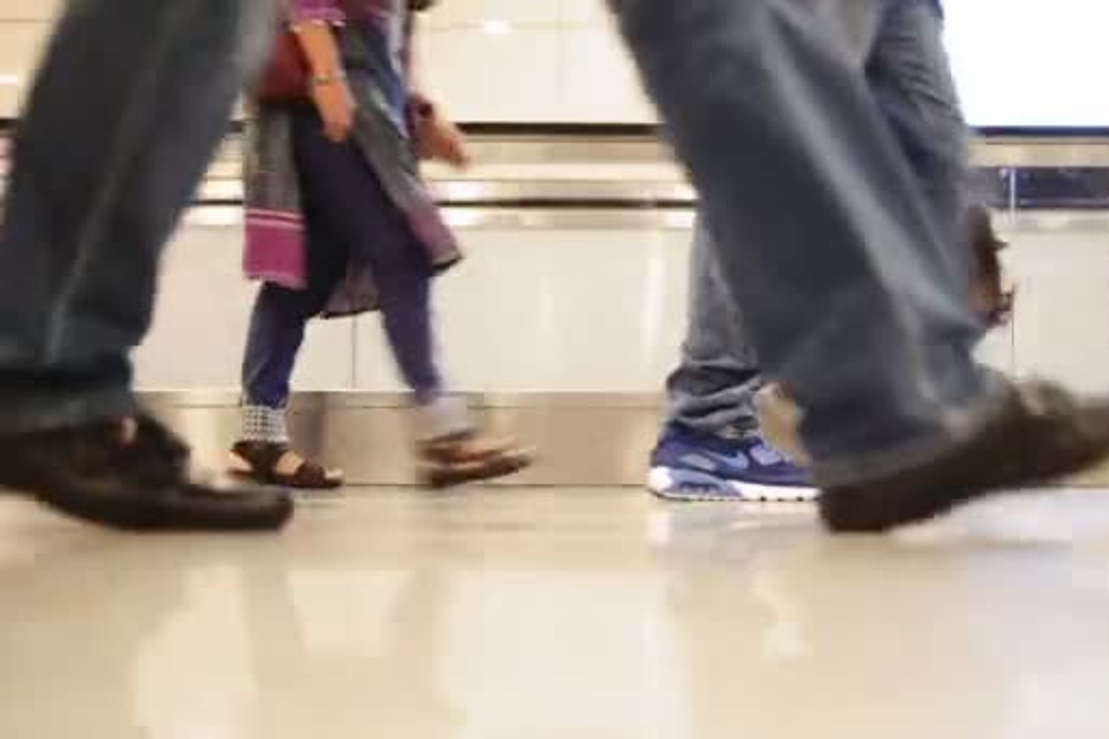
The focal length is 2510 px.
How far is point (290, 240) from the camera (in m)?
4.203
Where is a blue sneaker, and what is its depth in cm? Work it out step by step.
Location: (725, 469)
Opposite edges: (651, 461), (811, 482)
Apparent size = sqrt((811 - 651)^2 + (482 - 461)^2) = 161 px
True size ≈ 23.6 cm
Depth = focal length * true size / apparent size = 2510 * 23.6 / 161 = 367.9 cm
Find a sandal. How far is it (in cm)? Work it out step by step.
Location: (282, 467)
Opposite edges: (230, 454), (342, 482)
Apparent size = sqrt((342 - 230)^2 + (482 - 454)^2) = 115 px
True size ≈ 19.8 cm
Depth = focal length * true size / apparent size = 2510 * 19.8 / 115 = 432.2 cm
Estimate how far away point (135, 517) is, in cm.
266.7
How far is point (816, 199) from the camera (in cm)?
240.6
